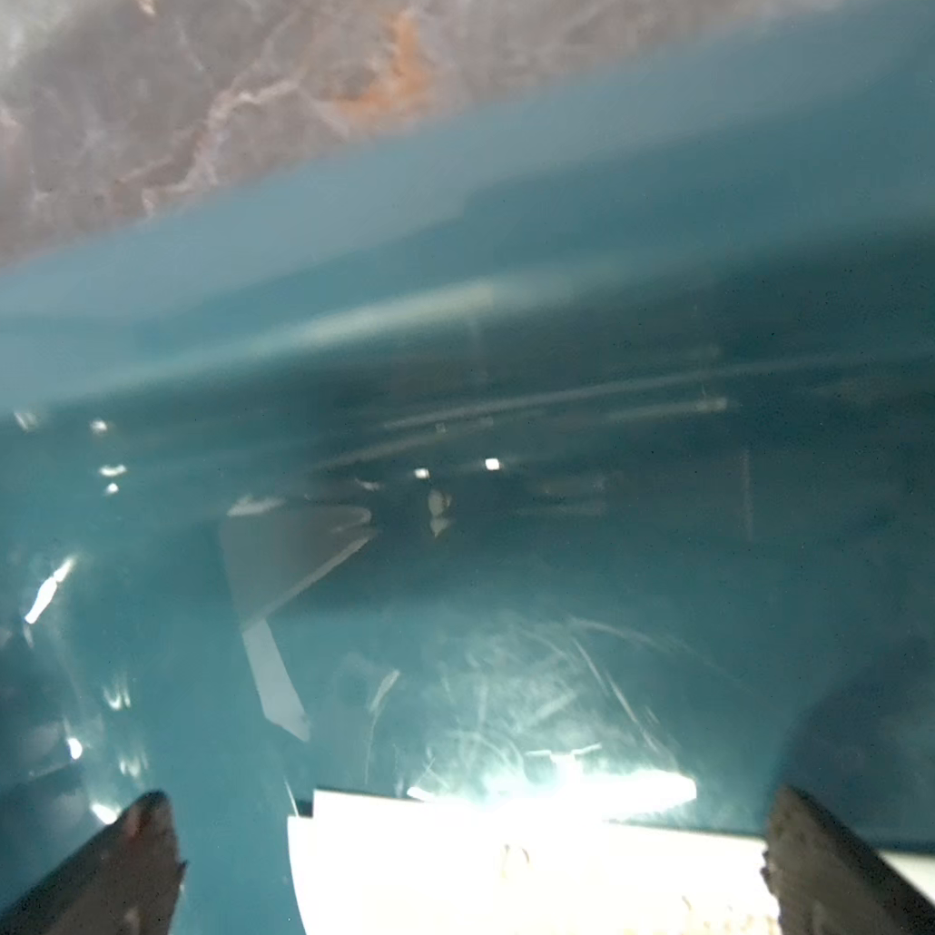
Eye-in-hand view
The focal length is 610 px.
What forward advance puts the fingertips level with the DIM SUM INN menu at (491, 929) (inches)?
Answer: Around 0.4 in forward.
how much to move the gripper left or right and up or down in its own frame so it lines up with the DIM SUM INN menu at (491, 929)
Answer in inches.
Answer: Shift 0.2 in right and 1.7 in down.
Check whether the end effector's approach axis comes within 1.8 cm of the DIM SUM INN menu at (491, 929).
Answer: nope
